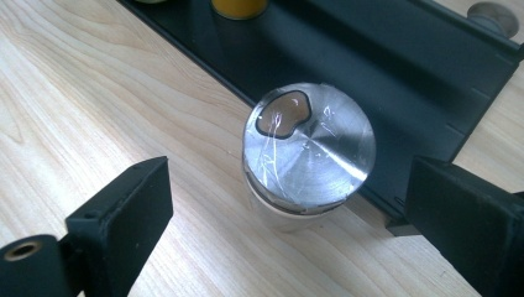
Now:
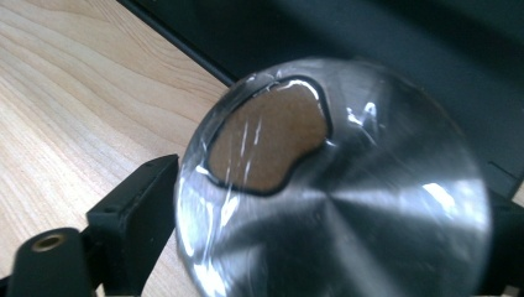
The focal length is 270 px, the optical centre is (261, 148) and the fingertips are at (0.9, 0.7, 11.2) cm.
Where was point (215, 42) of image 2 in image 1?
[237, 69]
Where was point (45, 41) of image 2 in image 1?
[109, 65]
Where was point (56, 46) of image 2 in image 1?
[117, 69]
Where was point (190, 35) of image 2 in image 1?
[219, 64]
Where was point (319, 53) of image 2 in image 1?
[308, 80]
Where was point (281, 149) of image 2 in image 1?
[289, 120]
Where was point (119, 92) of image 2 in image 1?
[164, 103]
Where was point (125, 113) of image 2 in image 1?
[168, 118]
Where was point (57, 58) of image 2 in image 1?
[118, 78]
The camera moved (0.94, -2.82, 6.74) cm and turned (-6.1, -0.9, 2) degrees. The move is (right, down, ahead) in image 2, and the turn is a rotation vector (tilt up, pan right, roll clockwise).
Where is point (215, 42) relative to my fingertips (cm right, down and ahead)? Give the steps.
Match in image 1: (237, 69)
Lens distortion: small
With the camera's turn undone = (237, 69) rotated by (6.1, 0.9, -2) degrees = (237, 38)
Disparity in x = 237 - 215 = 22 px
Pixels from centre = 237 - 261 = -24 px
Depth = (focal length · move right - pixels from centre · move ahead) / disparity = (270 · 0.94 - (-24) · 6.74) / 22 = (253.8 - (-161.76)) / 22 = 415.56 / 22 = 18.9 cm
Right of the camera = (x - centre x) · depth / focal length = (215 - 261) · 18.9 / 270 = -3.2 cm
Down from the camera = (y - centre y) · depth / focal length = (42 - 148) · 18.9 / 270 = -7.4 cm
From the fingertips = (right, down, depth) - fingertips = (-3.2, -7.4, 18.9) - (0.9, 0.7, 11.2) = (-4.1, -8.1, 7.7) cm
If I closed now, would that point be between the fingertips? no
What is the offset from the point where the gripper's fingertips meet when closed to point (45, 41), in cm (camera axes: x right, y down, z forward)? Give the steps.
Match in image 1: (109, 65)
Lens distortion: small
With the camera's turn undone = (109, 65) rotated by (6.1, 0.9, -2) degrees = (105, 39)
Disparity in x = 105 - 45 = 60 px
Pixels from centre = 105 - 261 = -156 px
Depth = (focal length · move right - pixels from centre · move ahead) / disparity = (270 · 0.94 - (-156) · 6.74) / 60 = (253.8 - (-1051.44)) / 60 = 1305.24 / 60 = 21.8 cm
Right of the camera ≈ -17.7 cm
Down from the camera ≈ -8.7 cm
From the fingertips = (right, down, depth) - fingertips = (-17.7, -8.7, 21.8) - (0.9, 0.7, 11.2) = (-18.6, -9.4, 10.6) cm
If I closed now, would that point be between the fingertips? no
